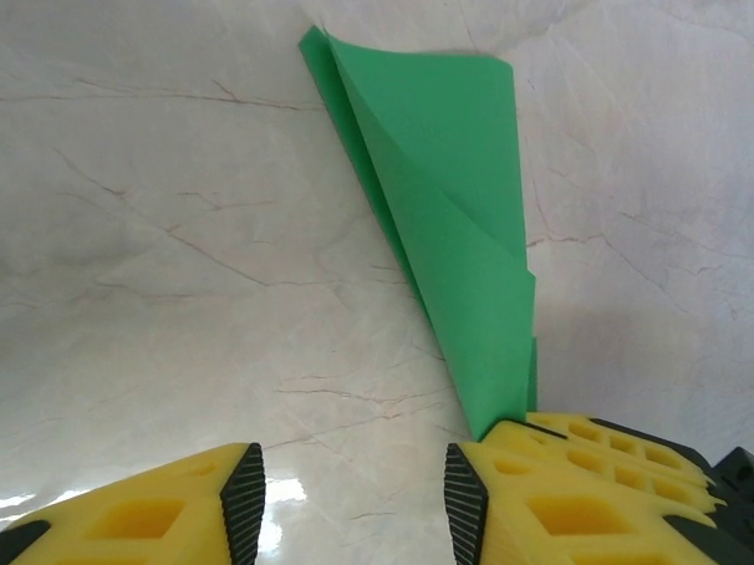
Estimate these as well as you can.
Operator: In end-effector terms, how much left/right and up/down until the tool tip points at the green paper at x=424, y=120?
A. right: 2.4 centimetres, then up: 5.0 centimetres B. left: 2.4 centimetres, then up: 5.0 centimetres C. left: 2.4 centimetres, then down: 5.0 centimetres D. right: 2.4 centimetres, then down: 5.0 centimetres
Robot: A.
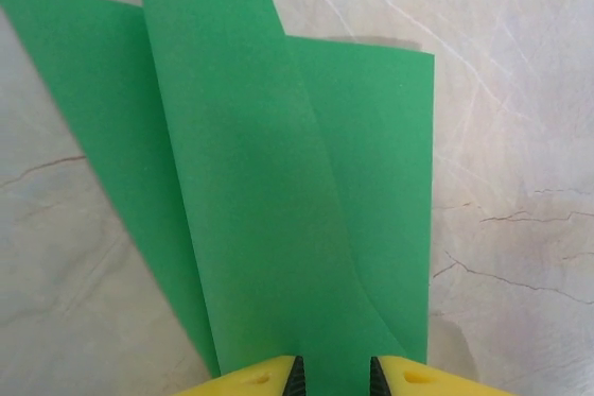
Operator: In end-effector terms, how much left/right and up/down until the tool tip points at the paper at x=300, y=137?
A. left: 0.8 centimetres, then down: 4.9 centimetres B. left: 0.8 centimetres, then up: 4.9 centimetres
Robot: B.
